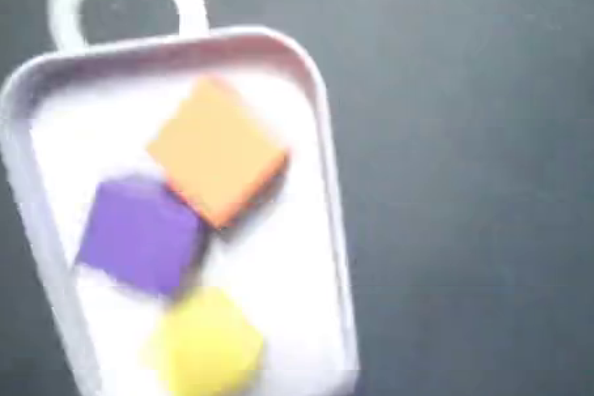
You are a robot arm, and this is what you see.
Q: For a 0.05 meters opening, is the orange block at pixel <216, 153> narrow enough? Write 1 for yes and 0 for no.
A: 1
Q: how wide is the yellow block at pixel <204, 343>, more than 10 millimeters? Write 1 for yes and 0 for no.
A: 1
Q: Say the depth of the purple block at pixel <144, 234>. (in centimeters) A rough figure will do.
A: 12 centimeters
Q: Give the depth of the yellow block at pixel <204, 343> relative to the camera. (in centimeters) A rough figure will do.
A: 14 centimeters
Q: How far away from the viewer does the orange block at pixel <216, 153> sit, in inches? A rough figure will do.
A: 5 inches
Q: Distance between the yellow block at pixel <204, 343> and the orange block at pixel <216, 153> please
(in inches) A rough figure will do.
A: 2 inches
